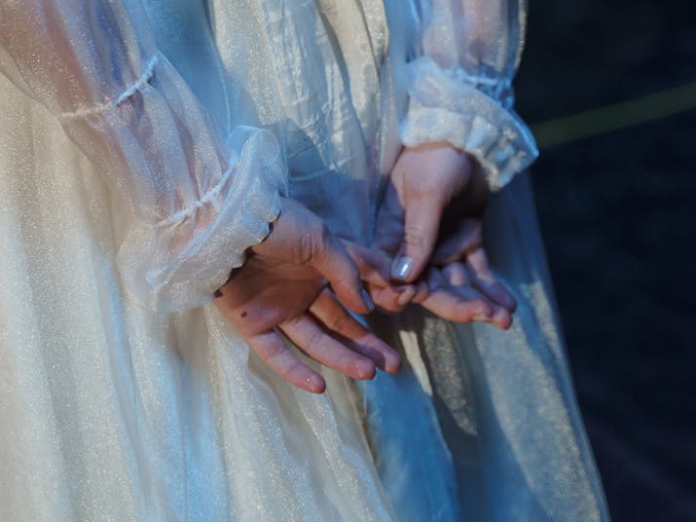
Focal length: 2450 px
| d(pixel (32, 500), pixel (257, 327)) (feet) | 0.7 |
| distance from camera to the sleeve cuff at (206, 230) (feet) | 5.5 |
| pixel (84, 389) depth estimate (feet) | 5.7 |
